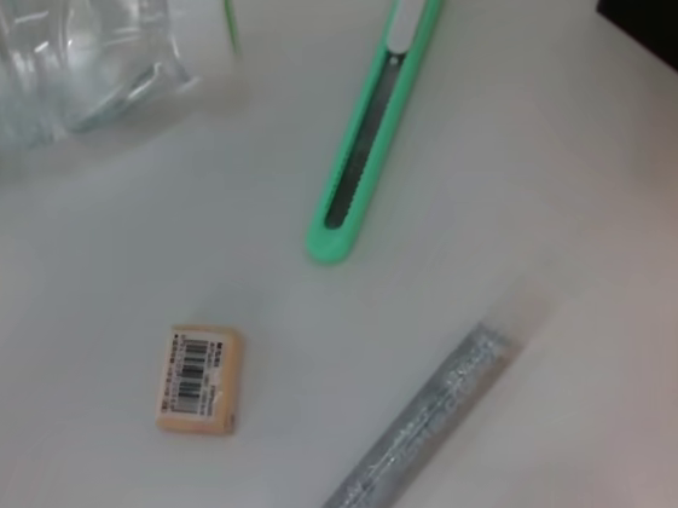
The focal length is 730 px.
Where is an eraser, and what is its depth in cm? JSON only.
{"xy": [201, 377], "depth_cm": 22.4}
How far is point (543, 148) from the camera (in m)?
0.242
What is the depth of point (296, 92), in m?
0.262
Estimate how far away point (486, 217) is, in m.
0.236
